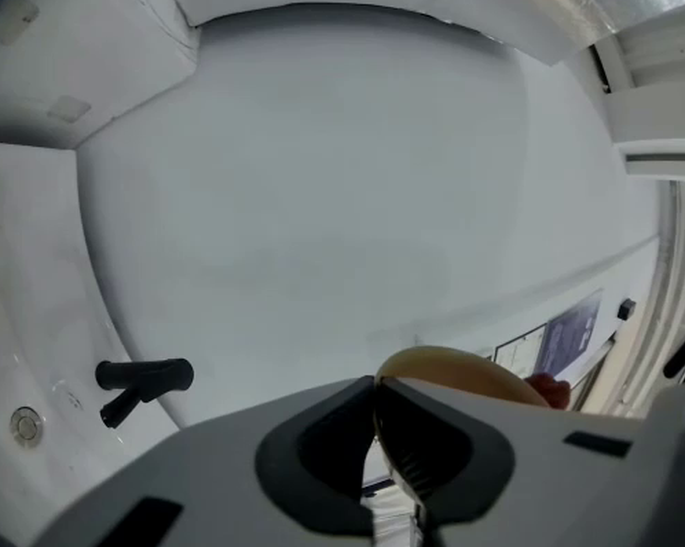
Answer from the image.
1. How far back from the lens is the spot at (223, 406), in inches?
14.0
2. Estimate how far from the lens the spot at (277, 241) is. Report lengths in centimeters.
30.2
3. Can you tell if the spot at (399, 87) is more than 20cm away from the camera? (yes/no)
yes
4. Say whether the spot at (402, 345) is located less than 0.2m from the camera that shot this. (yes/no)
no
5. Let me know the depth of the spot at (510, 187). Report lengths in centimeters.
33.3
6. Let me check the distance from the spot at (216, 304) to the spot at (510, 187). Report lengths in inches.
23.5
